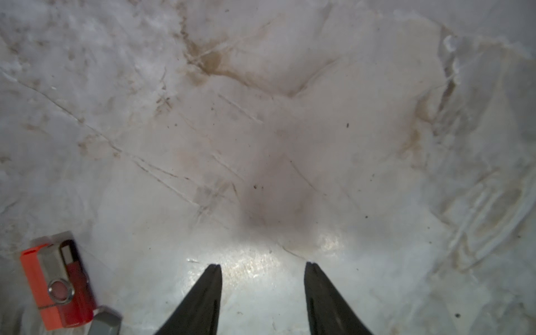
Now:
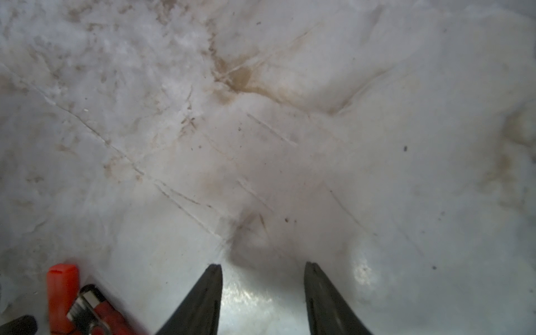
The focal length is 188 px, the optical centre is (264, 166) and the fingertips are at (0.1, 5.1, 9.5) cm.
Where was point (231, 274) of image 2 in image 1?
[208, 236]
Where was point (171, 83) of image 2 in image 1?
[145, 64]
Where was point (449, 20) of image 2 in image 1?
[381, 20]
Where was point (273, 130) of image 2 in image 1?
[242, 110]
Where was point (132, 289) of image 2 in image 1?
[116, 258]
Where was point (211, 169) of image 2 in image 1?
[187, 145]
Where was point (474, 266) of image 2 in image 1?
[393, 214]
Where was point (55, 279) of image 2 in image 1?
[32, 258]
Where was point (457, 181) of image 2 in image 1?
[383, 150]
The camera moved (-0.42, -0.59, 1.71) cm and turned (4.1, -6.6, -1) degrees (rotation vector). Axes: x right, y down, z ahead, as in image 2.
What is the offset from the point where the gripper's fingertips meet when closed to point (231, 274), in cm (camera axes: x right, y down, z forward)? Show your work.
Same point in image 1: (208, 236)
Lens distortion: small
Corrected for the turn = (208, 236) rotated by (-4.1, 6.6, 1) degrees = (228, 249)
Disparity in y = 249 − 274 = -25 px
Pixels from centre = 249 − 166 = 83 px
Depth = (focal length × move down − pixels from centre × move ahead) ÷ disparity = (188 × (-0.59) − 83 × 1.71) ÷ (-25) = (-110.92 − 141.93) ÷ (-25) = -252.85 ÷ (-25) = 10.1 cm
Right of the camera ≈ -1.8 cm
Down from the camera ≈ 5.4 cm
From the fingertips = (right, down, depth) − fingertips = (-1.8, 5.4, 10.1) − (0.1, 5.1, 9.5) = (-1.9, 0.3, 0.6) cm
Between the fingers? yes
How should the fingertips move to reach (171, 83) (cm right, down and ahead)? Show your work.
Same point in image 1: (145, 64)
Lens distortion: small
Corrected for the turn = (145, 64) rotated by (-4.1, 6.6, 1) degrees = (178, 85)
Disparity in x = 178 − 171 = 7 px, too small to triangulate
Estimated depth ≈ 10.9 cm
Right of the camera ≈ -5.4 cm
Down from the camera ≈ -4.5 cm
From the fingertips = (right, down, depth) − fingertips = (-5.4, -4.5, 10.9) − (0.1, 5.1, 9.5) = (-5.5, -9.6, 1.4) cm
Between the fingers? no
